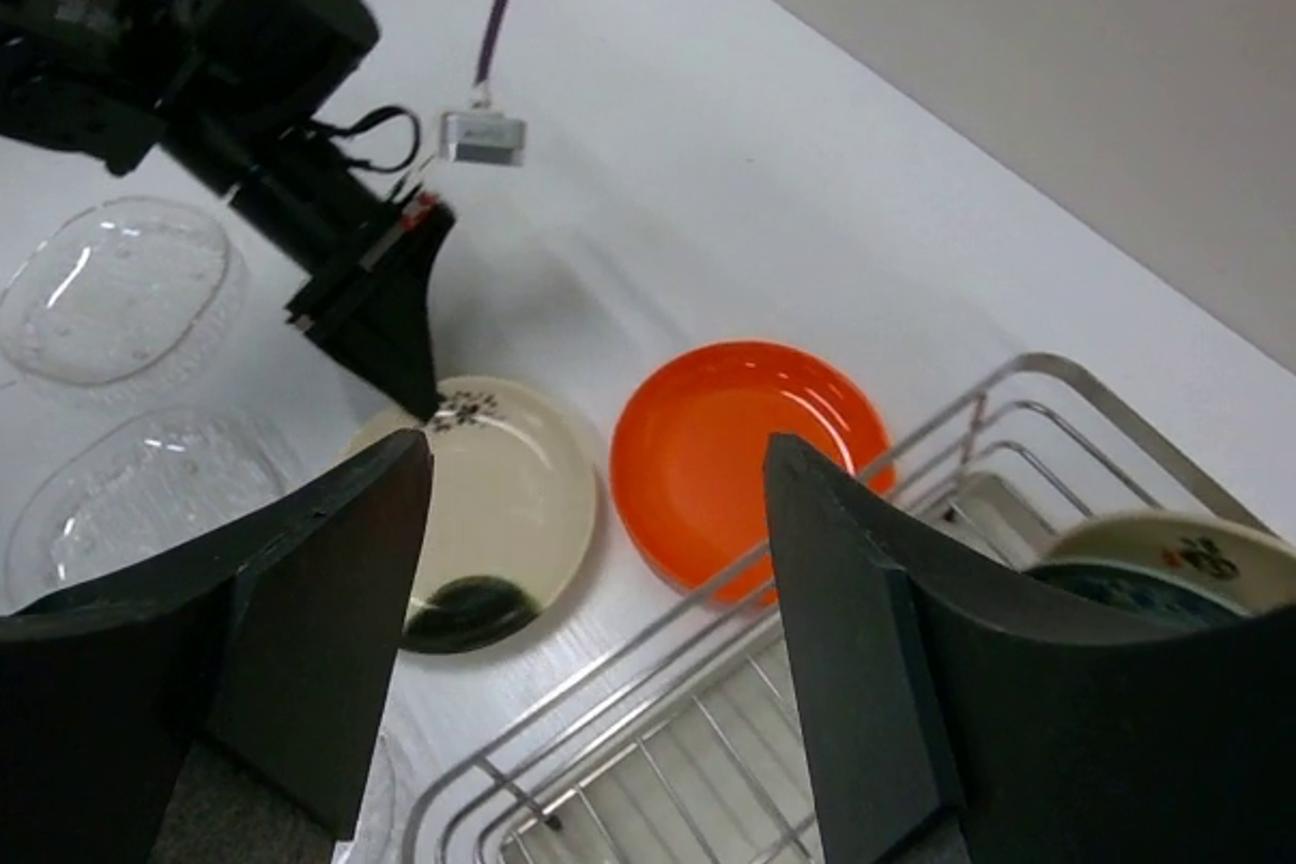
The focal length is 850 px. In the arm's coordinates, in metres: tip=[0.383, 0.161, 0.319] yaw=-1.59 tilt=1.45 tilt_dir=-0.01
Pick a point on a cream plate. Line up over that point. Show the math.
Cream plate: at (514, 497)
Where the gripper would land: (642, 718)
Offset right in the image ≈ -0.070 m
Offset up in the image ≈ 0.118 m
Image right, in the arm's axes = (cos(yaw), sin(yaw)) = (cos(-1.59), sin(-1.59)) = (-0.019, -1.000)
Image up, in the arm's axes = (-sin(yaw), cos(yaw)) = (1.000, -0.019)
Move = offset right · image right + offset up · image up = -0.070 · (-0.019, -1.000) + 0.118 · (1.000, -0.019) = (0.119, 0.068) m
Goal = tip + move = (0.383, 0.161) + (0.119, 0.068) = (0.502, 0.229) m
Length of the move = √(0.119² + 0.068²) = 0.137 m
Lined up before moving (within 0.02 m)? 0.137 ≥ 0.02, so no
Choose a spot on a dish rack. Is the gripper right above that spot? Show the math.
Dish rack: at (663, 755)
Where the gripper would land: (642, 718)
Offset right in the image ≈ 0.009 m
Offset up in the image ≈ -0.013 m
Image right, in the arm's axes = (cos(yaw), sin(yaw)) = (cos(-1.59), sin(-1.59)) = (-0.019, -1.000)
Image up, in the arm's axes = (-sin(yaw), cos(yaw)) = (1.000, -0.019)
Move = offset right · image right + offset up · image up = 0.009 · (-0.019, -1.000) + (-0.013) · (1.000, -0.019) = (-0.013, -0.009) m
Goal = tip + move = (0.383, 0.161) + (-0.013, -0.009) = (0.370, 0.152) m
Length of the move = √((-0.013)² + (-0.009)²) = 0.016 m
Lined up (within 0.02 m)? 0.016 < 0.02, so yes
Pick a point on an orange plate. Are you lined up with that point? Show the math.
Orange plate: at (690, 435)
Where the gripper would land: (642, 718)
Offset right in the image ≈ 0.027 m
Offset up in the image ≈ 0.151 m
Image right, in the arm's axes = (cos(yaw), sin(yaw)) = (cos(-1.59), sin(-1.59)) = (-0.019, -1.000)
Image up, in the arm's axes = (-sin(yaw), cos(yaw)) = (1.000, -0.019)
Move = offset right · image right + offset up · image up = 0.027 · (-0.019, -1.000) + 0.151 · (1.000, -0.019) = (0.150, -0.030) m
Goal = tip + move = (0.383, 0.161) + (0.150, -0.030) = (0.533, 0.131) m
Length of the move = √(0.150² + (-0.030)²) = 0.153 m
Lined up (within 0.02 m)? 0.153 ≥ 0.02, so no
